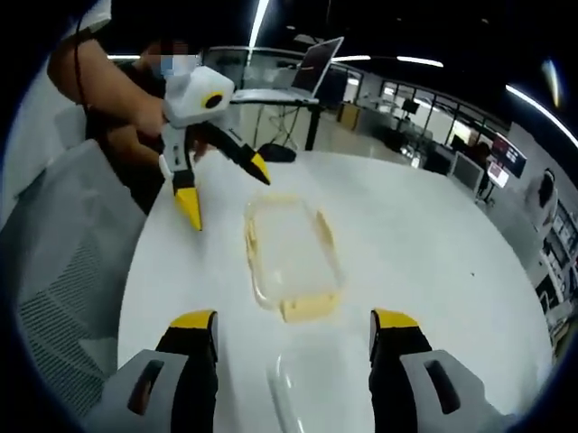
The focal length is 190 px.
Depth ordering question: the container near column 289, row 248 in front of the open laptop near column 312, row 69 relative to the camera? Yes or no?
Yes.
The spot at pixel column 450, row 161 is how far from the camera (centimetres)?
Approximately 251.3 centimetres.
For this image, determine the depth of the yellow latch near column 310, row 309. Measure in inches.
About 7.4 inches from the camera.
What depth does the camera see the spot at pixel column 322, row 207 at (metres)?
Roughly 0.336 metres.
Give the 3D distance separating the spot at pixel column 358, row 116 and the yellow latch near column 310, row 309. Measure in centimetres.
That's roughly 477.5 centimetres.
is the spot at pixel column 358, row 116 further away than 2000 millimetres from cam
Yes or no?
Yes.
